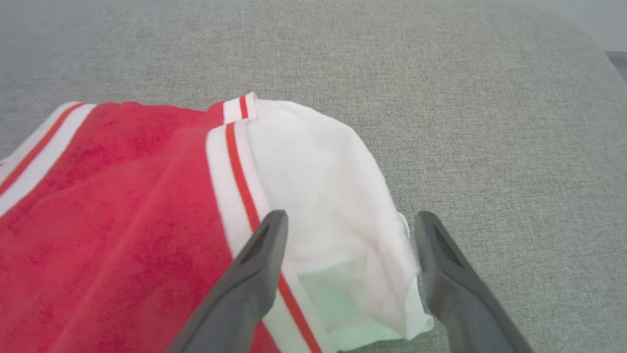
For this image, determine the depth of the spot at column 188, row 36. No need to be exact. ~223 mm
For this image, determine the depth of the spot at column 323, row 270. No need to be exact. ~114 mm
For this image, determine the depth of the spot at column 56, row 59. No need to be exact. ~209 mm
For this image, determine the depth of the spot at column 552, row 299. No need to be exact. ~145 mm
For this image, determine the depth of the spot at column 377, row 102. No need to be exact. ~197 mm
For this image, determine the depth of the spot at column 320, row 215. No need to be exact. ~118 mm
